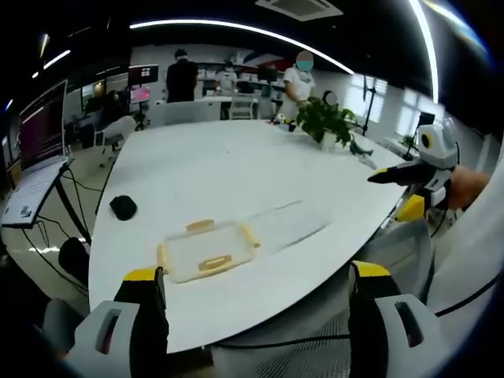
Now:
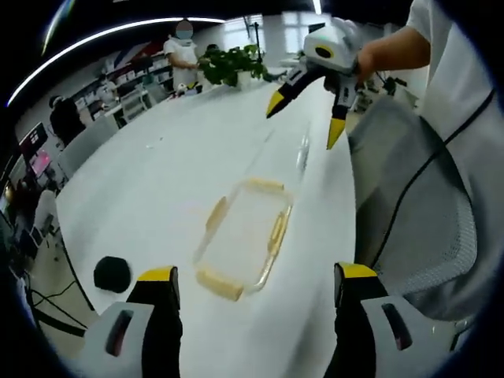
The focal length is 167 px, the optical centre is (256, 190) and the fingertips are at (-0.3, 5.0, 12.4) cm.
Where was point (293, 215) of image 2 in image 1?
[241, 267]
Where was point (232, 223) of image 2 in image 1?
[204, 239]
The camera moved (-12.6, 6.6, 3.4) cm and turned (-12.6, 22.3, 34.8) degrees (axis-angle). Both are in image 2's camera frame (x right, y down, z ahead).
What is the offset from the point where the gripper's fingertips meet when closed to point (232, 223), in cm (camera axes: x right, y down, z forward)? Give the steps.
Same point in image 1: (204, 239)
Lens distortion: small
Without the rotation = (204, 239) rotated by (12.6, -22.3, -34.8) degrees = (164, 251)
Parallax in x = 164 - 232 = -68 px
Pixels from centre = 164 - 256 = -92 px
Depth = (focal length · move right - pixels from centre · move ahead) / parallax = (167 · (-12.6) - (-92) · 3.4) / (-68) = (-2104.2 - (-312.8)) / (-68) = -1791.4 / (-68) = 26.3 cm
Right of the camera = (x - centre x) · depth / focal length = (232 - 256) · 26.3 / 167 = -3.8 cm
Down from the camera = (y - centre y) · depth / focal length = (223 - 190) · 26.3 / 167 = 5.2 cm
Offset = (right, down, depth) - fingertips = (-3.8, 5.2, 26.3) - (-0.3, 5.0, 12.4) = (-3.5, 0.2, 13.9) cm
Would the fingertips close on that exact spot? no
